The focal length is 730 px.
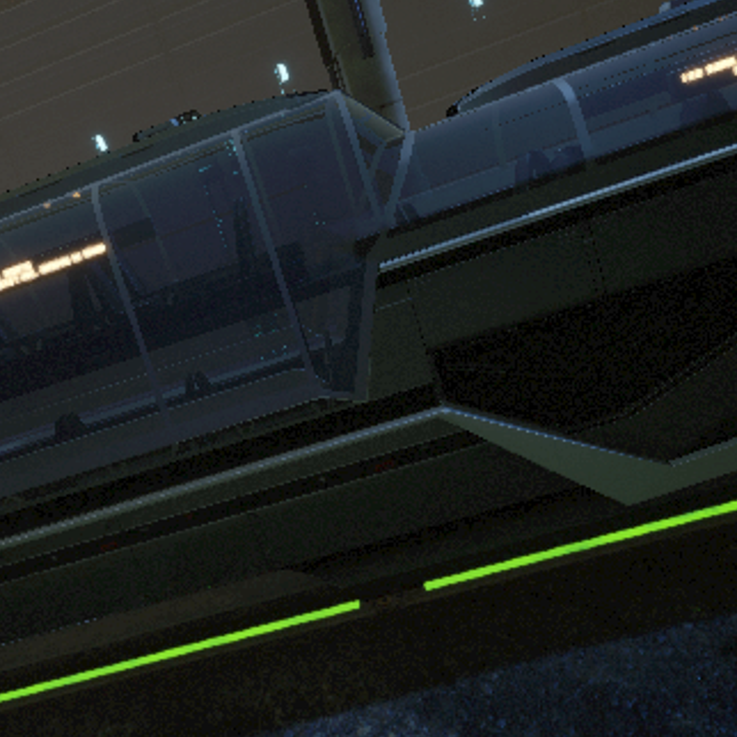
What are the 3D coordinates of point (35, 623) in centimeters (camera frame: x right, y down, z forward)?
(-367, 282, 740)

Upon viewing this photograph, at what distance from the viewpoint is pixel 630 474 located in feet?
24.7

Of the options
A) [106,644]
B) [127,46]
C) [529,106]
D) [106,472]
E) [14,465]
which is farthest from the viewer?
[529,106]

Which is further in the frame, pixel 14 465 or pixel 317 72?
pixel 317 72

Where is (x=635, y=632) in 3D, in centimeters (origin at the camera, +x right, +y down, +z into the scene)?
(259, 270, 795)

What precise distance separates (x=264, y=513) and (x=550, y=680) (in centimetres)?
324

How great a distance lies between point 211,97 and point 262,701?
1960cm

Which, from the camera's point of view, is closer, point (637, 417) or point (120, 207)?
point (637, 417)

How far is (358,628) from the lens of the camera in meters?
8.97

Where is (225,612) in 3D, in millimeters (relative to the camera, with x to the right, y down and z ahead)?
(-1816, 3041, 8796)

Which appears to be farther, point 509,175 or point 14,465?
point 509,175

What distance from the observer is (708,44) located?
24.1 metres

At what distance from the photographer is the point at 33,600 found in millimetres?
7290

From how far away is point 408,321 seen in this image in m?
6.96

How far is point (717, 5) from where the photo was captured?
7.66m

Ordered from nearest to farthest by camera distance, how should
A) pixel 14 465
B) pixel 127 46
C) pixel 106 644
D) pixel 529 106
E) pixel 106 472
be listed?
pixel 14 465 < pixel 106 644 < pixel 106 472 < pixel 127 46 < pixel 529 106

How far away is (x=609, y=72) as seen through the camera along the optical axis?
24011 mm

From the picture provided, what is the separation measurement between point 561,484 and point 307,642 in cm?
369

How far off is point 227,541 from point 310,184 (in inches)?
622

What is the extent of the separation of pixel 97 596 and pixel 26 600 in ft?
2.57

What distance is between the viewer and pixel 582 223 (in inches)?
273

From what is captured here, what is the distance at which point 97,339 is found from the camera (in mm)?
6882

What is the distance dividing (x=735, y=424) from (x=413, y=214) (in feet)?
12.0
